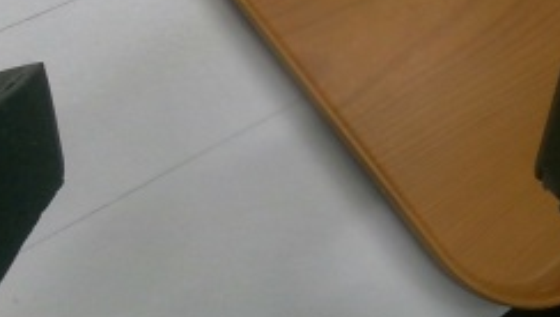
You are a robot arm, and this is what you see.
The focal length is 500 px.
For the spot at <512, 290> and the spot at <460, 97>, whose distance to the camera is larger?
[a] the spot at <512, 290>
[b] the spot at <460, 97>
-> [b] the spot at <460, 97>
Does the spot at <531, 72> lie beyond 100 millimeters of the camera?
[a] No
[b] Yes
-> [b] Yes
please estimate depth for the spot at <384, 102>
[a] 113 millimeters
[b] 200 millimeters
[c] 356 millimeters
-> [b] 200 millimeters
How far is the spot at <411, 141> from me, looking through this camera?
[a] 195 millimeters
[b] 52 millimeters
[c] 101 millimeters
-> [a] 195 millimeters
Relative to the camera, is the spot at <496, 288> nearer than the spot at <506, 12>?
[a] No
[b] Yes
-> [b] Yes
